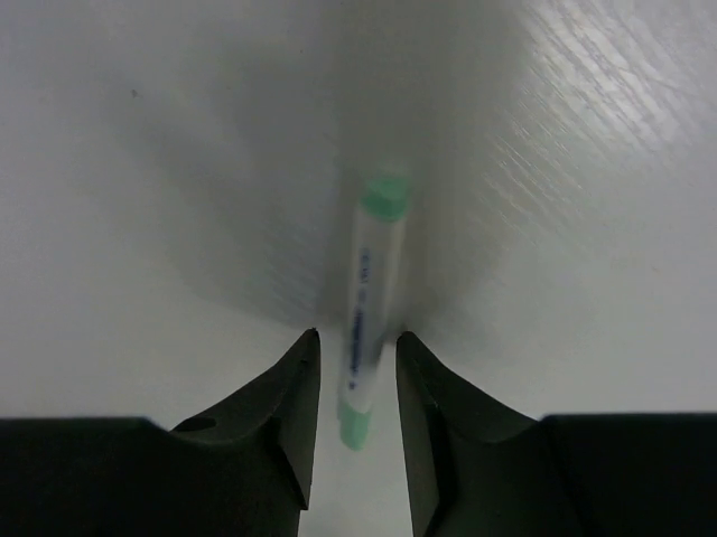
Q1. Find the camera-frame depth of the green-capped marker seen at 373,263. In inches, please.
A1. 5.1

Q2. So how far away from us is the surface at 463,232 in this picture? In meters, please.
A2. 0.125

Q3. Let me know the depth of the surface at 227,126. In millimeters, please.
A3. 116

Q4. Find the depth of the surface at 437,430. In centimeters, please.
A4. 7.6

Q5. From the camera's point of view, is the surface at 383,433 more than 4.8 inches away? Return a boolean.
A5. true

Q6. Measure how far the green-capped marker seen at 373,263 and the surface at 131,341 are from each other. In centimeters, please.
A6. 12.0

